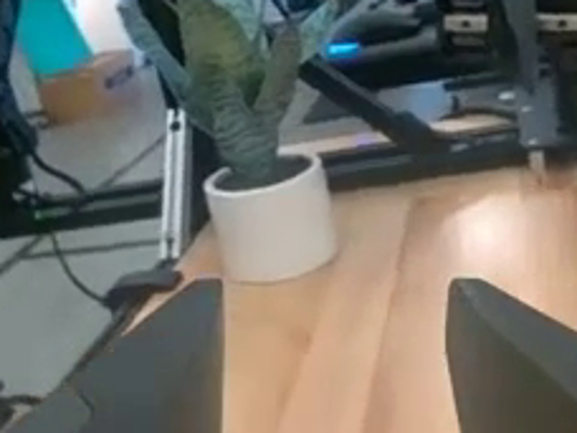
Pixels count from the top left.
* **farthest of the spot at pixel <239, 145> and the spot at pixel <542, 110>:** spot at pixel <542, 110>
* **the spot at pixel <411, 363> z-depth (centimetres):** 47.8
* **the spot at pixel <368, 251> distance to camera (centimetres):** 63.3
